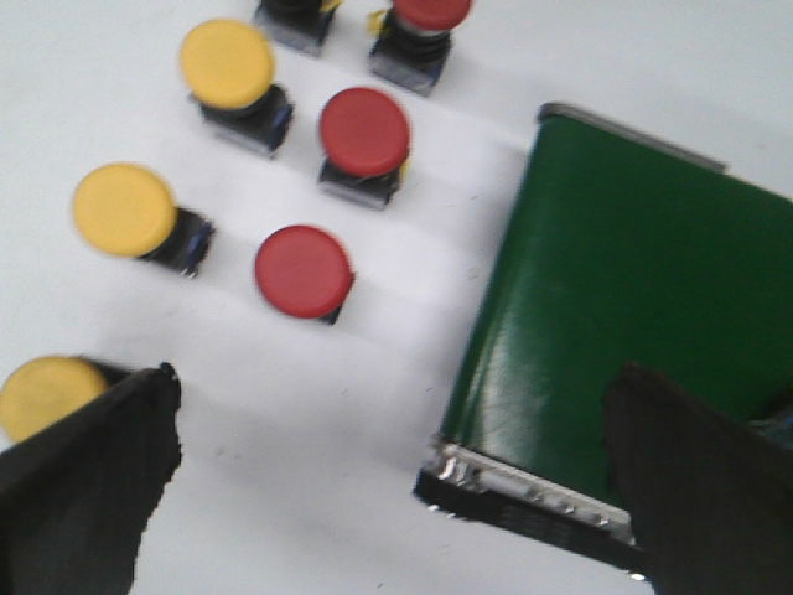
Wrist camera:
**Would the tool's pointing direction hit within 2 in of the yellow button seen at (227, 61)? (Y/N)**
N

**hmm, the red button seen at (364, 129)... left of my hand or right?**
left

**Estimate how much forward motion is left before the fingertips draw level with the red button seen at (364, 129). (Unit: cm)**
15.6

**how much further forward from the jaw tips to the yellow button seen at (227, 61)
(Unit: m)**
0.164

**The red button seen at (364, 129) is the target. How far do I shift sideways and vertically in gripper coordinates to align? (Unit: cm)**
1.1 left, 3.9 up

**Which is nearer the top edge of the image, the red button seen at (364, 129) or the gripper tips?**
the red button seen at (364, 129)

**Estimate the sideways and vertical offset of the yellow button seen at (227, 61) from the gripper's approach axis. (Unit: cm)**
6.6 left, 6.5 up

